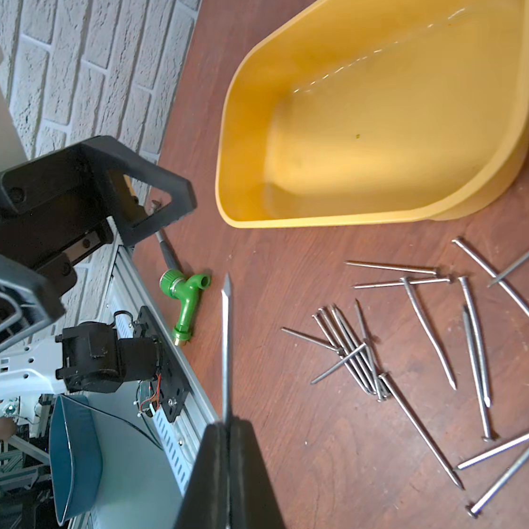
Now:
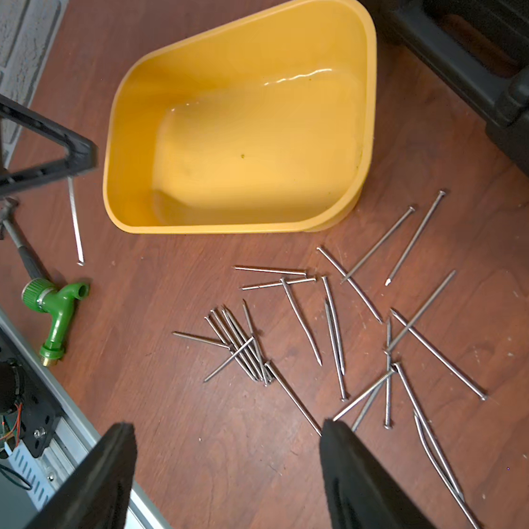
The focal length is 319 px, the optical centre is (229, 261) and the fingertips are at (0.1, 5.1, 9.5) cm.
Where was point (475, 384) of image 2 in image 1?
out of view
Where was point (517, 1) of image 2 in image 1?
out of view
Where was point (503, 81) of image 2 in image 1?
out of view
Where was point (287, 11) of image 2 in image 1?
out of view
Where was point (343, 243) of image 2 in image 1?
[494, 233]
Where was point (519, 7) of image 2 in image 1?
out of view
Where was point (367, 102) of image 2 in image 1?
[525, 36]
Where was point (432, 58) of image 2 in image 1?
out of view
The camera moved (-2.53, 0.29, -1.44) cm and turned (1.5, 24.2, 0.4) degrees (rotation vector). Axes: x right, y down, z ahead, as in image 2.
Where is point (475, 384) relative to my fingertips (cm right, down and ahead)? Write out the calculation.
Match in image 1: out of view, so can't triangulate
Estimated depth ≈ 21.1 cm
Right of the camera ≈ 16.4 cm
Down from the camera ≈ 7.7 cm
From the fingertips = (right, down, depth) - fingertips = (16.4, 7.7, 21.1) - (0.1, 5.1, 9.5) = (16.3, 2.6, 11.6) cm
Between the fingers? no
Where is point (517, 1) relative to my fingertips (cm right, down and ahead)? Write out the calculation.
Match in image 1: out of view, so can't triangulate
Estimated depth ≈ 17.6 cm
Right of the camera ≈ 16.0 cm
Down from the camera ≈ -13.4 cm
From the fingertips = (right, down, depth) - fingertips = (16.0, -13.4, 17.6) - (0.1, 5.1, 9.5) = (15.9, -18.5, 8.1) cm
Between the fingers? no
